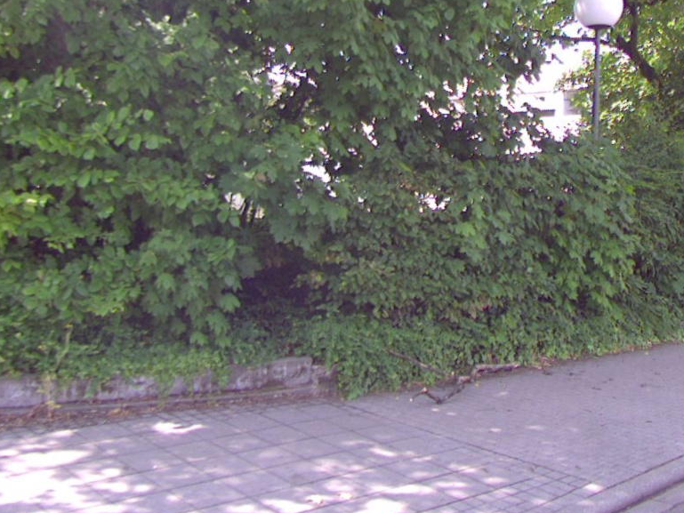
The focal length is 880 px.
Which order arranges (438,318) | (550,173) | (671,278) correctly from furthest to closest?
1. (671,278)
2. (550,173)
3. (438,318)

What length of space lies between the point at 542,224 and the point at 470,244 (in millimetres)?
1318

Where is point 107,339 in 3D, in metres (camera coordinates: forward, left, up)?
(6.18, 1.64, -0.55)

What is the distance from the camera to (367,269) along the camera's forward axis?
22.2 ft

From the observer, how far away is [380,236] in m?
6.89

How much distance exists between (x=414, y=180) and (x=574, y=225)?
2.06 m

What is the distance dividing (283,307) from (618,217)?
11.8 ft

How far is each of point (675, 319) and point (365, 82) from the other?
18.3ft

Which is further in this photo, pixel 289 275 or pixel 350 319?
pixel 289 275

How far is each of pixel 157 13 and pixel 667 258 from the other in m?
5.99

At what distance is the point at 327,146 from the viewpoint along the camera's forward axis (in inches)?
266

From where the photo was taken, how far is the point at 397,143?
23.4ft

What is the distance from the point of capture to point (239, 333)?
6.67 meters

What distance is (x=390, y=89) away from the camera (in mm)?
6602

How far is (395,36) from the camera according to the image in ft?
20.9

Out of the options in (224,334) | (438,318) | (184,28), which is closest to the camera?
(184,28)

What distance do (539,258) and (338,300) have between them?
99.7 inches

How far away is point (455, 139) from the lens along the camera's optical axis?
25.3 feet

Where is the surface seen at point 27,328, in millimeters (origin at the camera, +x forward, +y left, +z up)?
(5744, 2046, -448)

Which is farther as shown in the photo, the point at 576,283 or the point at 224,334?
the point at 576,283

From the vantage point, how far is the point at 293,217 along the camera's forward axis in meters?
6.40

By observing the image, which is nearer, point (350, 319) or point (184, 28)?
point (184, 28)

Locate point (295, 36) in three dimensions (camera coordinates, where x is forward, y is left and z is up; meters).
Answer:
(6.28, 0.34, 1.53)
